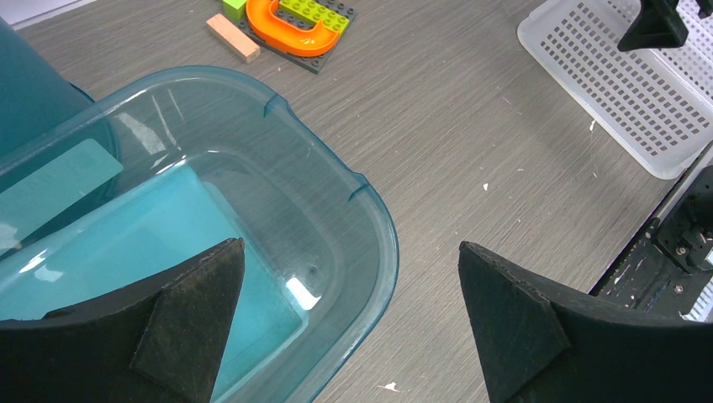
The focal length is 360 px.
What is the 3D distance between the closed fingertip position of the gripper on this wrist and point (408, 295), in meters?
0.296

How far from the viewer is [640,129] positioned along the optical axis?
1.780ft

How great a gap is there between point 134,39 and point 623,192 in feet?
2.337

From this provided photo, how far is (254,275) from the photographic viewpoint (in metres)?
0.318

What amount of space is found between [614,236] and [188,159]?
554 millimetres

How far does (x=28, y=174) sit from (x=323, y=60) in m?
0.358

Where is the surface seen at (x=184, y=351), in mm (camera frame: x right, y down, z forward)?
(-47, 40, 98)

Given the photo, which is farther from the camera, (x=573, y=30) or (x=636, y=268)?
(x=573, y=30)

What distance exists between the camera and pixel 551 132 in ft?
1.792

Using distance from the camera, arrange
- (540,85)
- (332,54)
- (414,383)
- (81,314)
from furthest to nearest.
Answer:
(540,85)
(332,54)
(414,383)
(81,314)

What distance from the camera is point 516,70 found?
57.2cm

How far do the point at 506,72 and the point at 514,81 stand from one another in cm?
2.0

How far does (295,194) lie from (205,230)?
0.088 meters

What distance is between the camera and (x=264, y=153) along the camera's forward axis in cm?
32.9

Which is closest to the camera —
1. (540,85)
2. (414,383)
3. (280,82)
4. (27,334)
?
(27,334)

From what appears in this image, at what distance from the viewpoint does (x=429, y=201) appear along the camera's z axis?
469 mm

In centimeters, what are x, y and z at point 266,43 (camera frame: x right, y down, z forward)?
(-12.1, -21.6, 48.7)

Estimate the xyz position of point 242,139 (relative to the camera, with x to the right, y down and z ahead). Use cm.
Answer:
(-10.2, -5.8, 32.7)

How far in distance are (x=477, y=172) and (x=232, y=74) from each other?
0.343 metres

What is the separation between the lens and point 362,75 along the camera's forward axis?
51.3cm

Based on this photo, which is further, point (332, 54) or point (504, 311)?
point (332, 54)

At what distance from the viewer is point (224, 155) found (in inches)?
13.82

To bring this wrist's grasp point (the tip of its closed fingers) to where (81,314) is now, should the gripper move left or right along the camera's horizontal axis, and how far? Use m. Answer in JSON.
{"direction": "left", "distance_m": 0.053}

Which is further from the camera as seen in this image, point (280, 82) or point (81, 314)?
point (280, 82)

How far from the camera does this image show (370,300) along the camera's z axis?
0.252m

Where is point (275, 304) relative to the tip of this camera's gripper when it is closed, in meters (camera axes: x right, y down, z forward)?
(-0.067, 0.069, 0.164)

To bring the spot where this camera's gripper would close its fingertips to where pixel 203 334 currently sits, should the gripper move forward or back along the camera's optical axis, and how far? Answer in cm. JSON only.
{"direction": "back", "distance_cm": 3.9}
